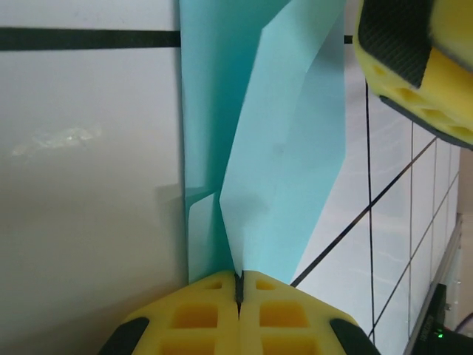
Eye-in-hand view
Query: Operator question: how far should I jog the arm left/right and up/down to center on the paper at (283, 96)?
Result: Move 1.5 centimeters right and 5.3 centimeters up.
Query: Along the approach vector, what's the offset from the TCP to the paper?
Result: 3.2 centimeters ahead.
